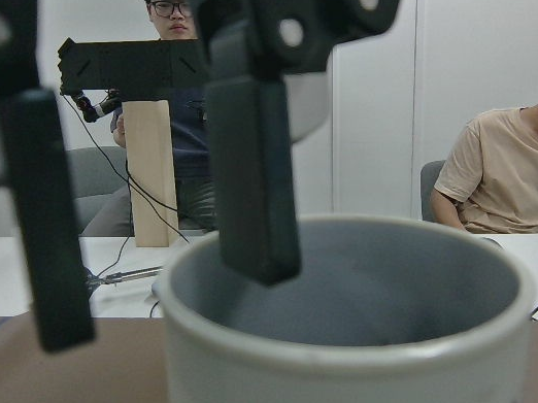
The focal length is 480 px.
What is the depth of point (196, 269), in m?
0.122
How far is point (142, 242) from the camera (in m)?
1.299
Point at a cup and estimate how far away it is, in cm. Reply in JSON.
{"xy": [399, 329], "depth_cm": 14.9}
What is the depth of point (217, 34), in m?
0.118
